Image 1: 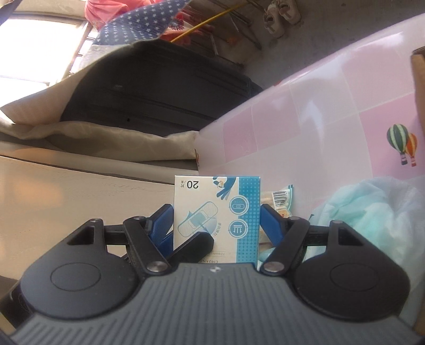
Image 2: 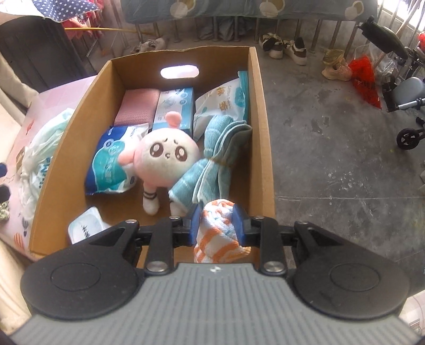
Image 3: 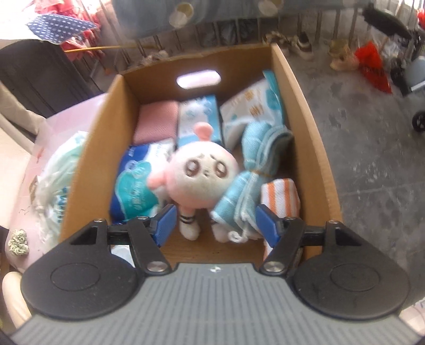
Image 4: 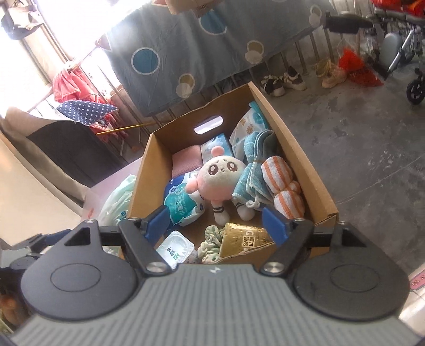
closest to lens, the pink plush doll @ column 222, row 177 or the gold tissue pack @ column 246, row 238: the gold tissue pack
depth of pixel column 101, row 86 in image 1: 45 centimetres
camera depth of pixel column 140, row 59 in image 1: 55 centimetres
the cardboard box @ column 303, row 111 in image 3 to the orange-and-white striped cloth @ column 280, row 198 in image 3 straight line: 9 centimetres
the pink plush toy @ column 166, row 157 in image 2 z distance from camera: 25 centimetres
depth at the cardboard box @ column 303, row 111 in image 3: 19 centimetres
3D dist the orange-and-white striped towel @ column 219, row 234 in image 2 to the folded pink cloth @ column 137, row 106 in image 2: 32 centimetres
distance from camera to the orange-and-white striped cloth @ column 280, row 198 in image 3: 19 centimetres
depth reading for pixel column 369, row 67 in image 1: 19 centimetres
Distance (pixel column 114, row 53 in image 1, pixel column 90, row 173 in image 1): 29 centimetres
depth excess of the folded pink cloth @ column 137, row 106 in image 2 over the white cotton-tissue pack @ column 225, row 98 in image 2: 5 centimetres
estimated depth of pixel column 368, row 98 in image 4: 91 centimetres
